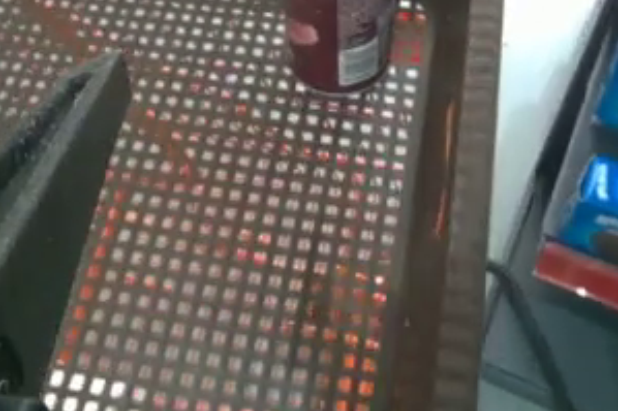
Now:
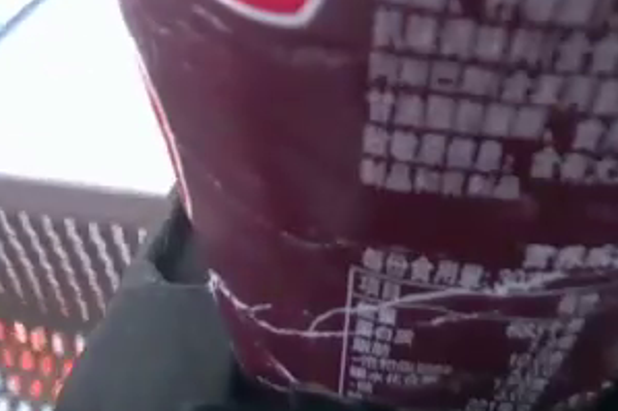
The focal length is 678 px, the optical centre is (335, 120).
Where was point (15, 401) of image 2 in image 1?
[99, 7]
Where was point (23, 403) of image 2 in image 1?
[105, 7]
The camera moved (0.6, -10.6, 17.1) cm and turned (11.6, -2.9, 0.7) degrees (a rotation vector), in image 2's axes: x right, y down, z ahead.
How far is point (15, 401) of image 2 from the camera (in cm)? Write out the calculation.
In image 1: (99, 7)
Lens distortion: small
Corrected for the turn = (99, 7) rotated by (-11.6, 2.9, -0.7) degrees = (139, 149)
Shift in y = 149 - 401 = -252 px
Pixels from centre = 149 - 120 = 29 px
Depth = (focal length * move down - pixels from centre * move ahead) / shift = (678 * (-10.6) - 29 * 17.1) / (-252) = (-7186.8 - 495.9) / (-252) = -7682.7 / (-252) = 30.5 cm
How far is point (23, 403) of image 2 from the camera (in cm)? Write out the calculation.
In image 1: (105, 7)
Lens distortion: small
Corrected for the turn = (105, 7) rotated by (-11.6, 2.9, -0.7) degrees = (145, 149)
Shift in y = 149 - 403 = -254 px
Pixels from centre = 149 - 120 = 29 px
Depth = (focal length * move down - pixels from centre * move ahead) / shift = (678 * (-10.6) - 29 * 17.1) / (-254) = (-7186.8 - 495.9) / (-254) = -7682.7 / (-254) = 30.2 cm
